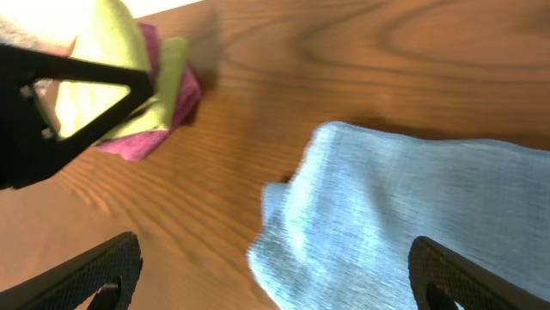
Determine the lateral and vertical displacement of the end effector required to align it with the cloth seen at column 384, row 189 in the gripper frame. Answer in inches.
right: 2.7 inches, then down: 0.8 inches
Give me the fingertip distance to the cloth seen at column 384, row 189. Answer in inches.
4.1 inches
